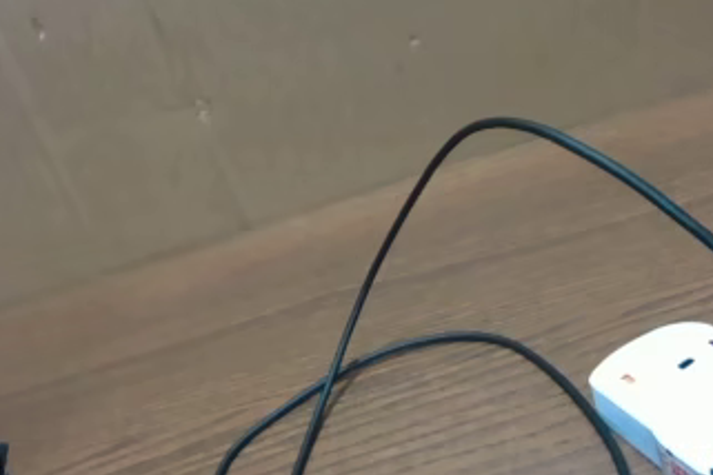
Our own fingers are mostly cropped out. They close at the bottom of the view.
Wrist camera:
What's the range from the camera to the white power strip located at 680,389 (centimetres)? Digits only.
28.7
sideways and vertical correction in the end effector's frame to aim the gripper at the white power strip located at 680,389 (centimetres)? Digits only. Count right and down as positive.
(+12.5, +11.7)
